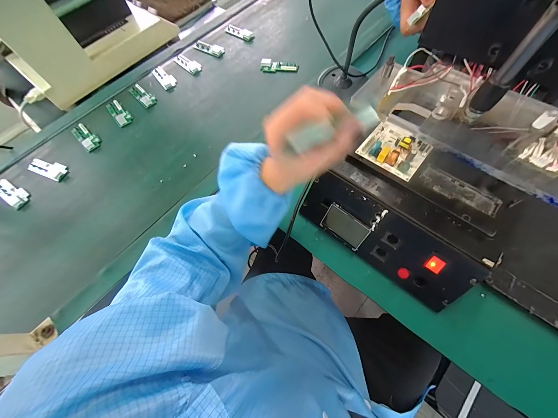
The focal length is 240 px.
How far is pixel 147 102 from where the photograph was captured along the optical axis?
60.0cm

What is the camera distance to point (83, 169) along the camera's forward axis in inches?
20.85

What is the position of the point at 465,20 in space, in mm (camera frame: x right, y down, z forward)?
(197, -200, 249)

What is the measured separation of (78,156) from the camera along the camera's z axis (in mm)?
545

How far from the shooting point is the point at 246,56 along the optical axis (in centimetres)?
65.9

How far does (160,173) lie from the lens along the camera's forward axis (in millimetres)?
492

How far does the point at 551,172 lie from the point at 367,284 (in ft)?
0.819

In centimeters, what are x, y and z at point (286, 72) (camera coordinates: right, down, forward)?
(2.1, -35.7, 61.6)

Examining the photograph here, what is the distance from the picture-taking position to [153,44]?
0.861 meters

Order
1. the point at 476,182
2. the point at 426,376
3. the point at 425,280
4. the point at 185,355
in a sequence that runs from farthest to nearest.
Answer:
the point at 426,376
the point at 476,182
the point at 425,280
the point at 185,355

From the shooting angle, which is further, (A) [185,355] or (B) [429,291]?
(B) [429,291]

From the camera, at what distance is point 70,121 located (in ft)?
1.942

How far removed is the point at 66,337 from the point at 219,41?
789mm

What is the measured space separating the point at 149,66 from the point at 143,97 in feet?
0.495

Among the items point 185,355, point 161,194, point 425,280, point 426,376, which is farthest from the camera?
point 426,376

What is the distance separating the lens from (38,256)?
0.447 meters

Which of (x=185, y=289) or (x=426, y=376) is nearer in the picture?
(x=185, y=289)

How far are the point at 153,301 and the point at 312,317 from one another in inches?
15.06

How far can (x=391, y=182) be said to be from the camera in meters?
0.350

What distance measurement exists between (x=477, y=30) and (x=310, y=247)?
0.339 m

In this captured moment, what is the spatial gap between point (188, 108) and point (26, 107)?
1.584 ft

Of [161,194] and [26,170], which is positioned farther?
[26,170]

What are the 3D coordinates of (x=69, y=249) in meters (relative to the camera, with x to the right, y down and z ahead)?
(-0.390, 0.076, 0.439)
